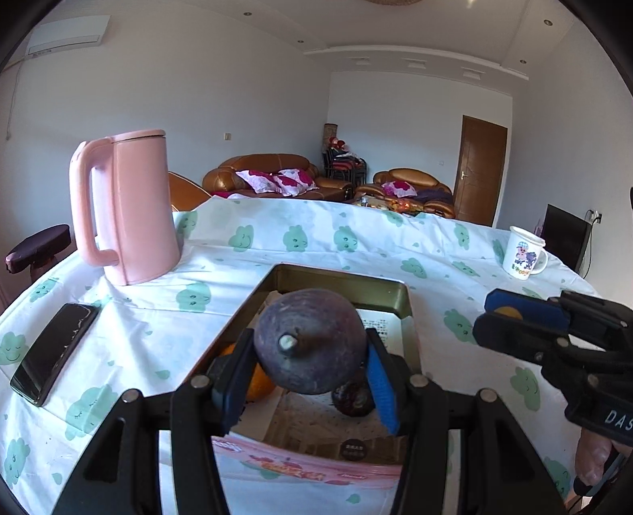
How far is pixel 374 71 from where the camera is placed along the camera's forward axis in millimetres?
3604

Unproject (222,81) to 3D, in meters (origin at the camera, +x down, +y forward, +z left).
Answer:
(-2.086, 2.186, 1.068)

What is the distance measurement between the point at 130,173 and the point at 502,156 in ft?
15.892

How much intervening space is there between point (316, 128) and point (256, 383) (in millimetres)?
4704

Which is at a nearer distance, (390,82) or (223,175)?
(223,175)

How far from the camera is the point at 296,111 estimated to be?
11.476 ft

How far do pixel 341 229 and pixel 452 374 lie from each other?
32.4cm

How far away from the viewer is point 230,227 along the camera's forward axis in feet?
1.389

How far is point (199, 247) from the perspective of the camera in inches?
14.82

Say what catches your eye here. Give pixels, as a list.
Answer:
- white mug (522, 253)

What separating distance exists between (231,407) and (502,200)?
15.717 feet

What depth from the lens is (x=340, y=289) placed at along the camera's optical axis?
0.278 metres

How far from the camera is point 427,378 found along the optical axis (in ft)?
0.241

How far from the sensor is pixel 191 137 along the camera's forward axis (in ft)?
7.070

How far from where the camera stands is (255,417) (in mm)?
144

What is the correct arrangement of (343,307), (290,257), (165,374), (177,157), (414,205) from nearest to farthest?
(343,307) < (165,374) < (290,257) < (177,157) < (414,205)

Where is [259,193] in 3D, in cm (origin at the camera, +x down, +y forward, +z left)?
(-62.8, 231.2, 55.0)

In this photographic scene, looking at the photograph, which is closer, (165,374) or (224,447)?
(224,447)
